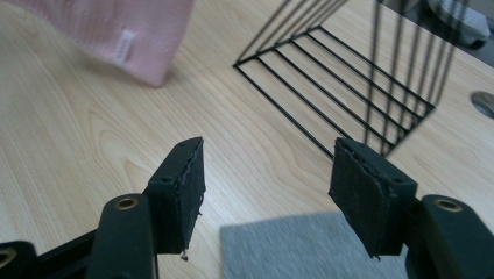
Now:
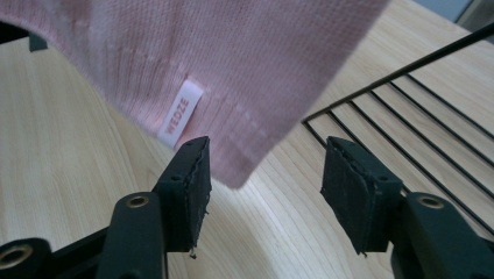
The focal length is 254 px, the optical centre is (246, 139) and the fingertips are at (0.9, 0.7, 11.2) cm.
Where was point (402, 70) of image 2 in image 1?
[314, 21]
